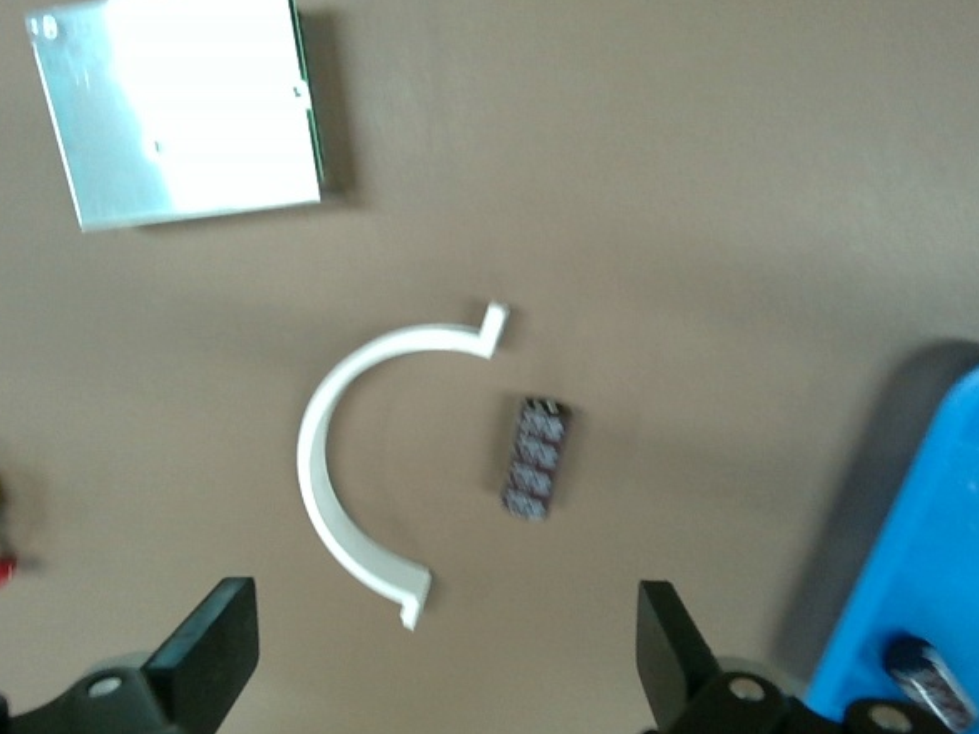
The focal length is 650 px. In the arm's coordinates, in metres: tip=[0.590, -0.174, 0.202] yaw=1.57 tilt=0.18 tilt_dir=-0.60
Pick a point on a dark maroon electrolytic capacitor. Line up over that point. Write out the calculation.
Dark maroon electrolytic capacitor: pixel (542, 426)
Where the gripper would land: (506, 394)
Offset right in the picture ~ 0.021 m
Offset up in the picture ~ -0.009 m
Picture right, in the arm's axes = (cos(yaw), sin(yaw)) = (cos(1.57), sin(1.57)) = (0.001, 1.000)
Picture up, in the arm's axes = (-sin(yaw), cos(yaw)) = (-1.000, 0.001)
Move = offset right * picture right + offset up * picture up = 0.021 * (0.001, 1.000) + (-0.009) * (-1.000, 0.001) = (0.009, 0.021) m
Target = tip + move = (0.590, -0.174) + (0.009, 0.021) = (0.599, -0.153) m
Length of the move = sqrt(0.009**2 + 0.021**2) = 0.023 m
Already lined up (within 0.02 m)? 0.023 >= 0.02, so no
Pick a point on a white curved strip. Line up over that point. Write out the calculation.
White curved strip: pixel (399, 579)
Where the gripper would land: (506, 394)
Offset right in the picture ~ -0.064 m
Offset up in the picture ~ -0.111 m
Picture right, in the arm's axes = (cos(yaw), sin(yaw)) = (cos(1.57), sin(1.57)) = (0.001, 1.000)
Picture up, in the arm's axes = (-sin(yaw), cos(yaw)) = (-1.000, 0.001)
Move = offset right * picture right + offset up * picture up = -0.064 * (0.001, 1.000) + (-0.111) * (-1.000, 0.001) = (0.111, -0.064) m
Target = tip + move = (0.590, -0.174) + (0.111, -0.064) = (0.701, -0.238) m
Length of the move = sqrt(0.111**2 + (-0.064)**2) = 0.128 m
Already lined up (within 0.02 m)? 0.128 >= 0.02, so no
